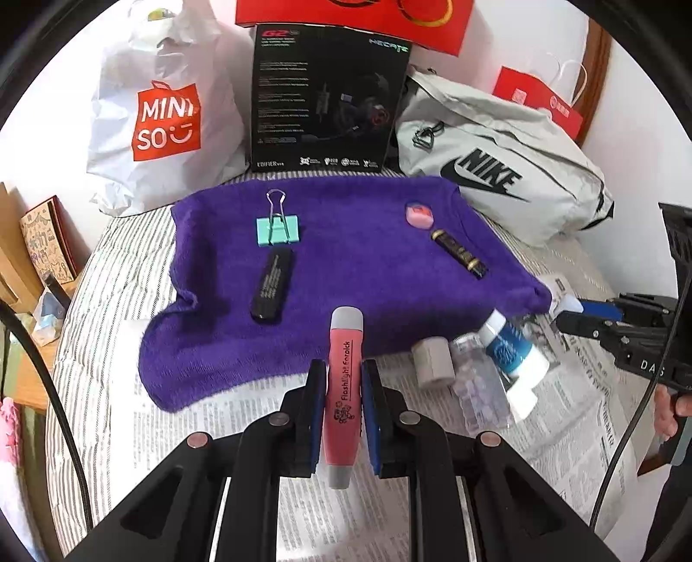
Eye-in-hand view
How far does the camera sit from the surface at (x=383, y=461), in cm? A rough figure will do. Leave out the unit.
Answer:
7
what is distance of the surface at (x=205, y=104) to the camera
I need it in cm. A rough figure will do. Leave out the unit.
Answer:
19
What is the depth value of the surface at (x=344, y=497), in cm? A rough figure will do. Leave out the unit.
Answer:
13
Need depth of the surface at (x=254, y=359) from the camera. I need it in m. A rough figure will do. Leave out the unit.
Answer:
0.16
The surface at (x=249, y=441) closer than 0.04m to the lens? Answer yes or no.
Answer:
No.
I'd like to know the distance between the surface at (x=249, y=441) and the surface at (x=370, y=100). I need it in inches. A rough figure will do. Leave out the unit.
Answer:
16
